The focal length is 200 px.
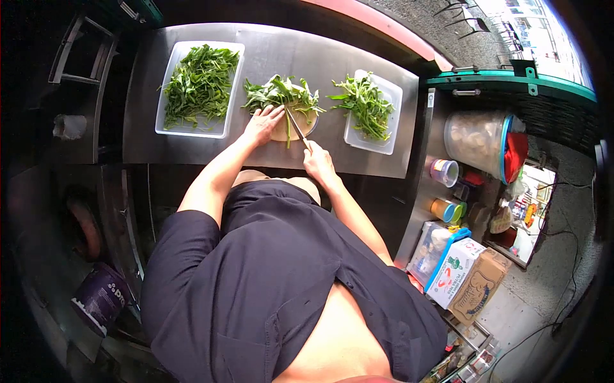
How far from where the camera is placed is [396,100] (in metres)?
0.814

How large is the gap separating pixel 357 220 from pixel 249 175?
399 mm

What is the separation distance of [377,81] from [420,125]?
379 millimetres

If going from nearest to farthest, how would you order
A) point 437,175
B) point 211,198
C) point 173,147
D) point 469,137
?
point 211,198
point 173,147
point 469,137
point 437,175

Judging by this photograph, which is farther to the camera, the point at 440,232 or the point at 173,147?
the point at 440,232

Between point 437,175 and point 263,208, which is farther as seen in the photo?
point 437,175

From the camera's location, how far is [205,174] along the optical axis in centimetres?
38.2

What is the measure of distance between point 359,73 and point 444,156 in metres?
0.705

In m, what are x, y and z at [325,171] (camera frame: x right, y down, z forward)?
(0.045, -0.052, 0.529)

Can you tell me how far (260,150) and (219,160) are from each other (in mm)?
333

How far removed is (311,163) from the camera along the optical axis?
54.5cm

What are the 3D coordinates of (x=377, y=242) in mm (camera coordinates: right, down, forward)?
(175, 132, 469)

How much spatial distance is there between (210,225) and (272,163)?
19.83 inches

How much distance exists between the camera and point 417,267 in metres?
1.113

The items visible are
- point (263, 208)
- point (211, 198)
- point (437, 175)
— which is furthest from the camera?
point (437, 175)

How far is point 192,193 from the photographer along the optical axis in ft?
1.075

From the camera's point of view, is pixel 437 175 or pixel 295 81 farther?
pixel 437 175

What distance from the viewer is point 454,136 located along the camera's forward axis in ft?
2.778

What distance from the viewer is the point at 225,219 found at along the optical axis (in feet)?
1.468

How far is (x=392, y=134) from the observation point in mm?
863

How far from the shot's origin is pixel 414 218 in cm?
106.5

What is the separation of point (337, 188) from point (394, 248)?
3.037 feet

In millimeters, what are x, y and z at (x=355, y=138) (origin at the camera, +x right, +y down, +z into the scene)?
(199, -226, 811)
